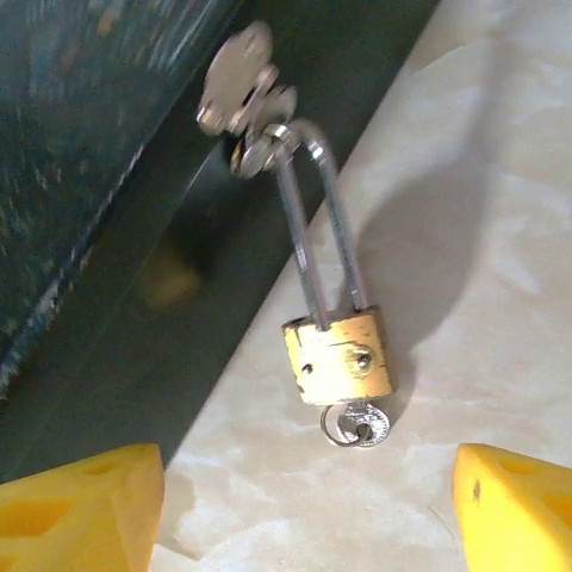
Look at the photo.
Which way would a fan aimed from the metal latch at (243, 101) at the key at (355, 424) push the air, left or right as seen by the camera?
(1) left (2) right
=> (2)
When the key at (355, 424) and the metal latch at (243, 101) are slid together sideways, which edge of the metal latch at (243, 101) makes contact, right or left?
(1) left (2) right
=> (2)
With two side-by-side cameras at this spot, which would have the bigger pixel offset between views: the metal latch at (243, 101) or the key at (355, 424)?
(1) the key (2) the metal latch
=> (2)
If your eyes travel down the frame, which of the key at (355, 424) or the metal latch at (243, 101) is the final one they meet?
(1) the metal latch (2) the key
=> (2)
